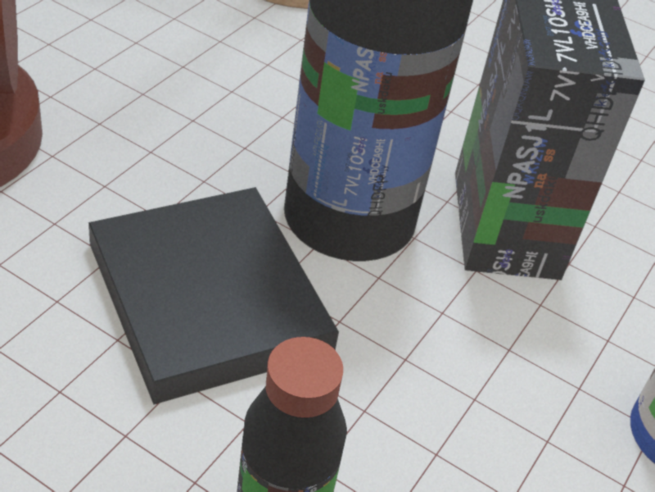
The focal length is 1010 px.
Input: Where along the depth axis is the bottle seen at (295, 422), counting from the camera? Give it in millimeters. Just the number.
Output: 400
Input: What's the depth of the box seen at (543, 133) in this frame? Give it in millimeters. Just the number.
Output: 557
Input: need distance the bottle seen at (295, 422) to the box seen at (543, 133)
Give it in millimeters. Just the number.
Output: 244
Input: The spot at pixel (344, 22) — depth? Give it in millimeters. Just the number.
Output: 518
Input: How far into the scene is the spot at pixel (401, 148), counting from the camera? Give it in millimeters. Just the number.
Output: 569
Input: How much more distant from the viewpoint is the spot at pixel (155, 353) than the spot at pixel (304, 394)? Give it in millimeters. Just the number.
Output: 148
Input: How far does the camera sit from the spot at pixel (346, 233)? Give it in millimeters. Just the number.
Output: 614
